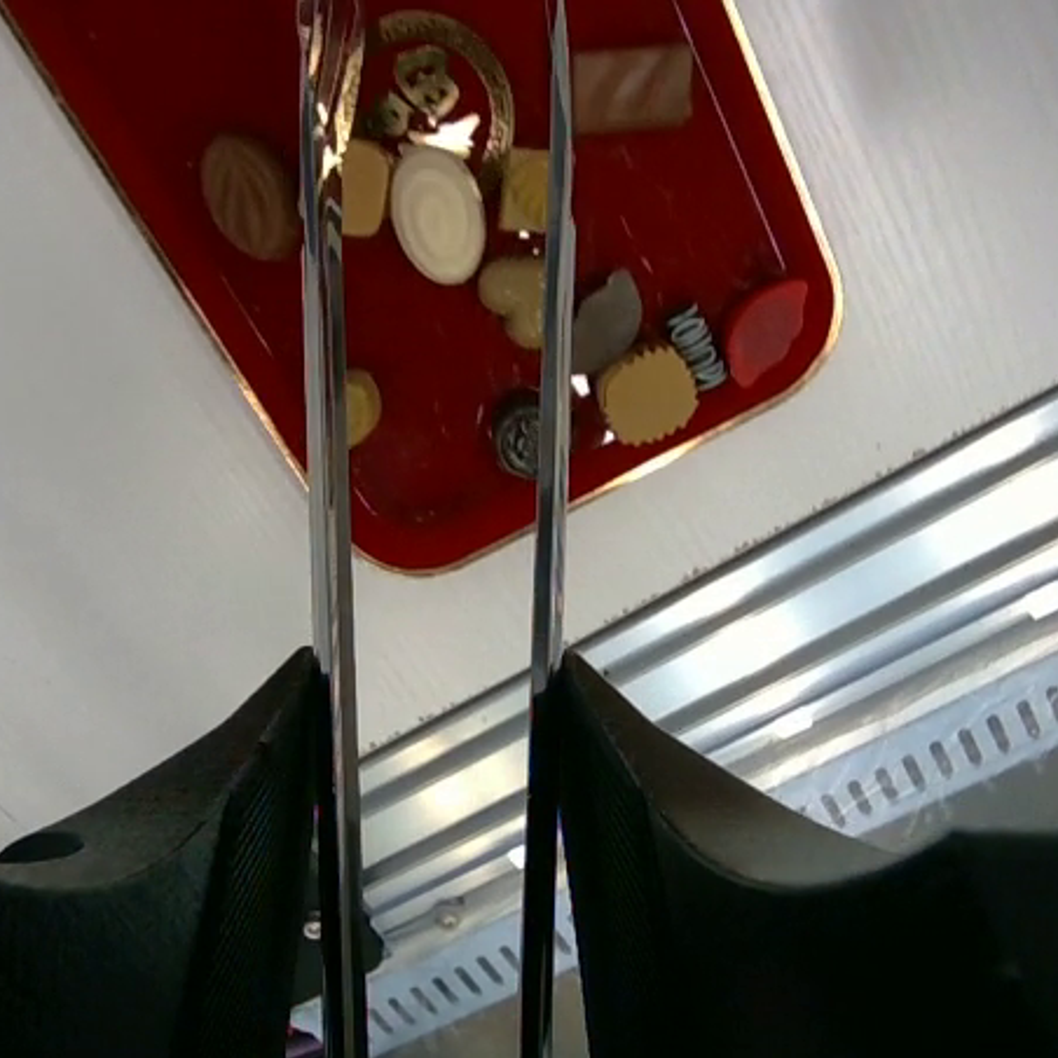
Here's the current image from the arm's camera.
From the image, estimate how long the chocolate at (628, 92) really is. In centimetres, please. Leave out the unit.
3.1
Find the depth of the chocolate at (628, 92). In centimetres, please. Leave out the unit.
24.5
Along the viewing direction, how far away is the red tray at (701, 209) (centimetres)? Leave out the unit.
26.9
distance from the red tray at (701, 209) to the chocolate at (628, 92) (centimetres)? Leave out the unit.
4.1
